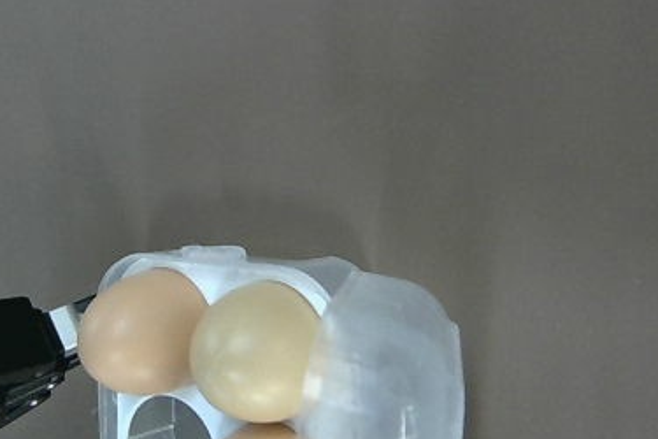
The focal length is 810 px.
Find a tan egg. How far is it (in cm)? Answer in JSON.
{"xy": [137, 325], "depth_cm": 26.0}
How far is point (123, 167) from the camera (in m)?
0.35
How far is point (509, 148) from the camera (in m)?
0.24
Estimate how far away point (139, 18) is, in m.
0.33
